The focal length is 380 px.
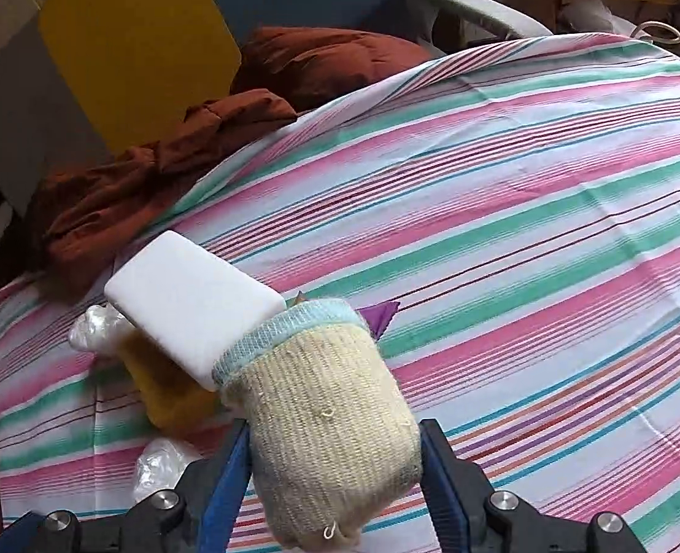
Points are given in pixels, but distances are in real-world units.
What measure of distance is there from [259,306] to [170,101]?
75.8 centimetres

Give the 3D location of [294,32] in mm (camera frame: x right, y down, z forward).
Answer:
(-64, -364, 472)

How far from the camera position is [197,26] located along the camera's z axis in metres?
0.622

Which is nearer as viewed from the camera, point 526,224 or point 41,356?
point 526,224

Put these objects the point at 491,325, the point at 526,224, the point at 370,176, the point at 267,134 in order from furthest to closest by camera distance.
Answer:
the point at 267,134 > the point at 370,176 > the point at 526,224 > the point at 491,325

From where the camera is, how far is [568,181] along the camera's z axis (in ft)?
0.709

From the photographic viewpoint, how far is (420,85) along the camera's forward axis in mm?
301

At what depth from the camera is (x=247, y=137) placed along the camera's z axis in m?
0.304

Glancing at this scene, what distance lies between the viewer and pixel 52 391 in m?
0.236

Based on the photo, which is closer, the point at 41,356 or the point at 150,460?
the point at 150,460

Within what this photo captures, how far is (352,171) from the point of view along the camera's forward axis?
27.1cm

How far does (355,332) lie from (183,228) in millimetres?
222

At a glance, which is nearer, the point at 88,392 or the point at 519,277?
the point at 519,277

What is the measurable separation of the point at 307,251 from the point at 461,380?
123mm

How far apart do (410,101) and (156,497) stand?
1.076 ft

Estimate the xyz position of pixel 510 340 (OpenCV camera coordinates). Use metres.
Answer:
(0.084, 0.030, 0.172)

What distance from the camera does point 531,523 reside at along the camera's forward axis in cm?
6.0

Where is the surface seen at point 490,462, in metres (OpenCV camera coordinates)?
(0.067, 0.079, 0.141)

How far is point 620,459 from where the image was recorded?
0.397ft

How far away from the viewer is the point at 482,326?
181mm

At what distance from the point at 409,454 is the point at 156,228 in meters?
0.287

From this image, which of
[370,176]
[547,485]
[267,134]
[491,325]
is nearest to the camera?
[547,485]

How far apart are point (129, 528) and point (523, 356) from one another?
0.566ft
